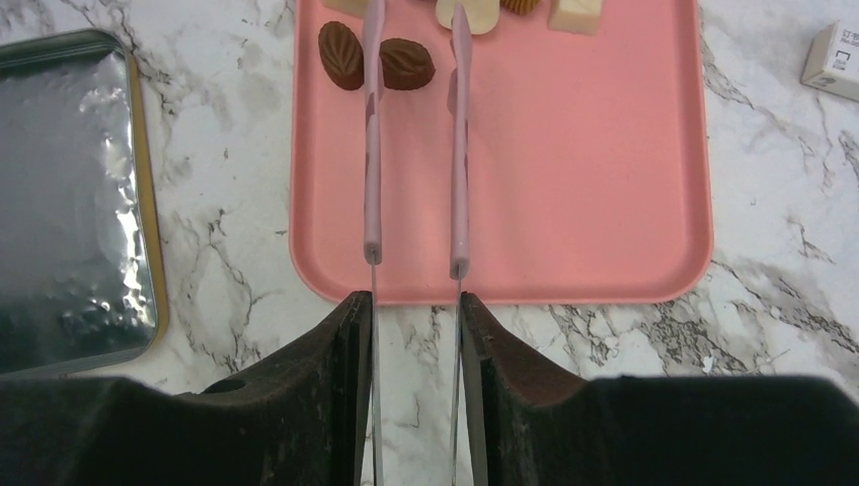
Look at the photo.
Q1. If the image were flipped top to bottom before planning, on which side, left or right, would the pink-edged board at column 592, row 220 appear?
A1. right

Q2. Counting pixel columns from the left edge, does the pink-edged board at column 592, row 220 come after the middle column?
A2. yes

